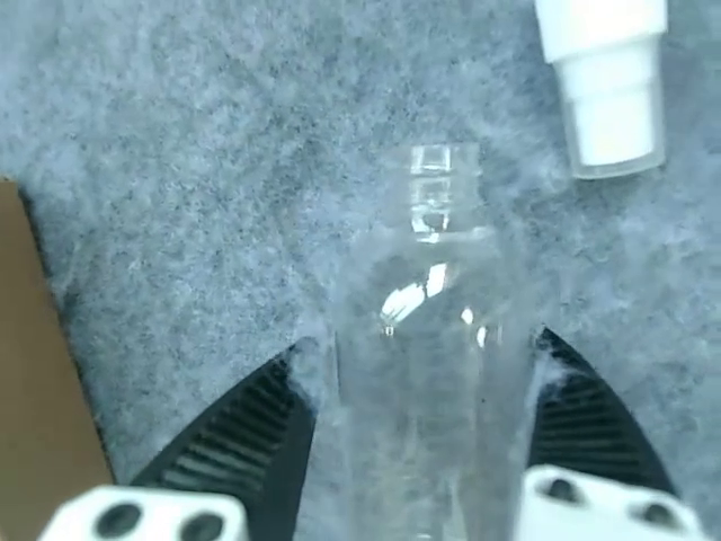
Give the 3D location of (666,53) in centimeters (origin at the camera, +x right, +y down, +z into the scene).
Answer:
(6.4, -4.5, 10.6)

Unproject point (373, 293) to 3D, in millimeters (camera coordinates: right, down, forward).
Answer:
(3, 6, 117)

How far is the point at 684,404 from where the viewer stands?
4.94 inches

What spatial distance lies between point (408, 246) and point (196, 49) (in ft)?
0.220

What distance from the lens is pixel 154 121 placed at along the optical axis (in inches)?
4.89

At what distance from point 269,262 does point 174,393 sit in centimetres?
5.0

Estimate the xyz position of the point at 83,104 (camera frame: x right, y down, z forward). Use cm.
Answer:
(-6.8, -4.1, 12.6)

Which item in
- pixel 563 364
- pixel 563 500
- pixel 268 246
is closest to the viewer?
pixel 563 500

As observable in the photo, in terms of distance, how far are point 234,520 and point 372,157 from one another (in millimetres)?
80

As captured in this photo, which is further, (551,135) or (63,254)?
(63,254)

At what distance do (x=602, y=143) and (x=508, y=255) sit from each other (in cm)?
3.0

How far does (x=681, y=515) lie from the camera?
7.1 centimetres

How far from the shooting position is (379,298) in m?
0.116

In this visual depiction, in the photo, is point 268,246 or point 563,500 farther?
point 268,246

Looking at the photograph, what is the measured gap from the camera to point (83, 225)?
13.5 centimetres

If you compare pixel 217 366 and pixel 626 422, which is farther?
pixel 217 366

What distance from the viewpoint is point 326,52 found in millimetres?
115

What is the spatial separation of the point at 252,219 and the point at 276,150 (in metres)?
0.018

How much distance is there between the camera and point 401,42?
0.367 feet

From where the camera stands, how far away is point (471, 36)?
11.0 cm

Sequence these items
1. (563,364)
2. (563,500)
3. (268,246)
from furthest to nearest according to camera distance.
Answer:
(268,246), (563,364), (563,500)

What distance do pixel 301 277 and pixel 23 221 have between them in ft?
0.237

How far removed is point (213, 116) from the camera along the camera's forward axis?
0.400 feet
